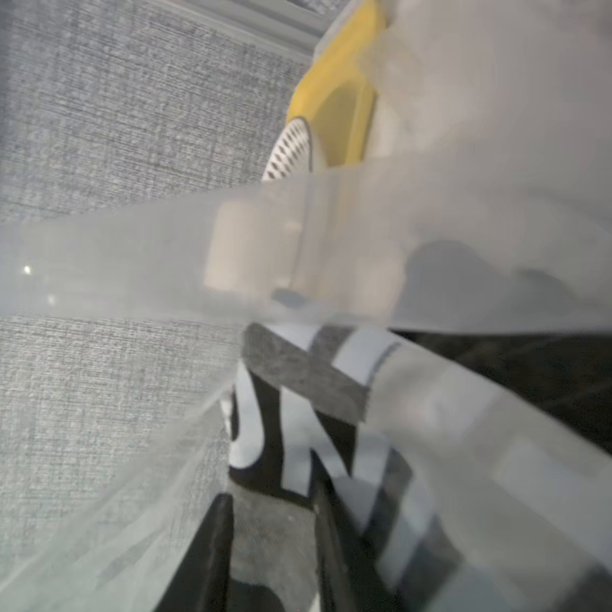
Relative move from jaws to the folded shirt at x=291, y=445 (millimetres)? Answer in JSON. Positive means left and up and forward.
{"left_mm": -4, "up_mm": 17, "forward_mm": 7}
